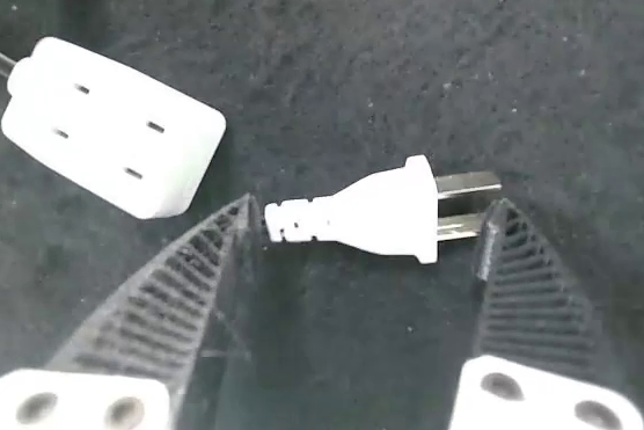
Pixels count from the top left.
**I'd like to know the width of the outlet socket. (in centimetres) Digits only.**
3.0

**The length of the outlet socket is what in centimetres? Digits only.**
5.3

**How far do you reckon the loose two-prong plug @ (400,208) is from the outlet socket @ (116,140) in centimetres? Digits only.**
6.7

